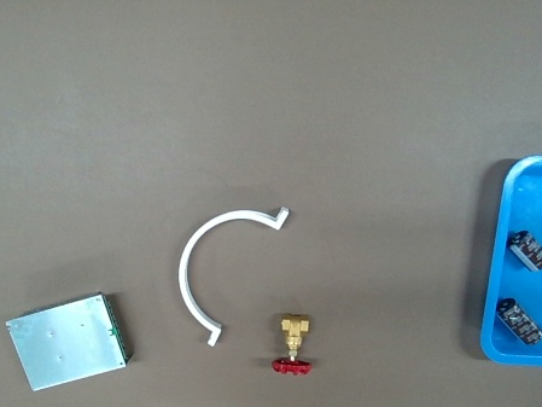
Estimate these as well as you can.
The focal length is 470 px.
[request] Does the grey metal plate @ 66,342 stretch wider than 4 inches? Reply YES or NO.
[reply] YES
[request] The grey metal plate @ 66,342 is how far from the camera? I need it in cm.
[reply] approx. 59.0 centimeters
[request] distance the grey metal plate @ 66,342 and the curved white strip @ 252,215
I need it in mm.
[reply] approx. 284 millimeters
